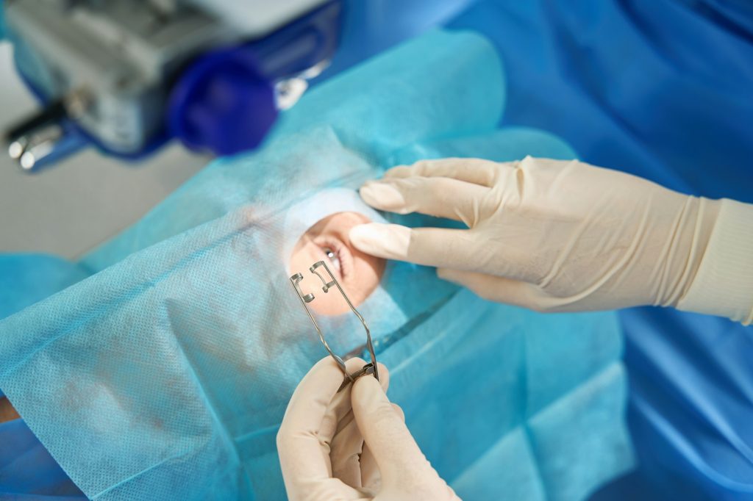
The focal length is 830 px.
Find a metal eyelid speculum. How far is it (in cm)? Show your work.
Location: (321, 338)
Opposite edges: (309, 269), (377, 380)
Size in pixels = sqrt((377 - 309)**2 + (380 - 269)**2) = 130 px
Real size ~ 6.4 cm
Distance = focal length * real size / size in pixels = 830 * 6.4 / 130 = 40.9 cm
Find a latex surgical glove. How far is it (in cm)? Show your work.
Location: (351, 443)
Opposite edges: (290, 402), (457, 499)
Size in pixels = sqrt((457 - 290)**2 + (499 - 402)**2) = 193 px
Real size ~ 8.9 cm
Distance = focal length * real size / size in pixels = 830 * 8.9 / 193 = 38.3 cm
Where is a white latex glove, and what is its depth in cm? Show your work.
Location: (543, 232)
Opposite edges: (356, 226), (706, 247)
Size in pixels = sqrt((706 - 356)**2 + (247 - 226)**2) = 351 px
Real size ~ 18.8 cm
Distance = focal length * real size / size in pixels = 830 * 18.8 / 351 = 44.5 cm
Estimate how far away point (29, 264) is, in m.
0.493
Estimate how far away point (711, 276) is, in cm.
44.0
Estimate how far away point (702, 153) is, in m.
0.531
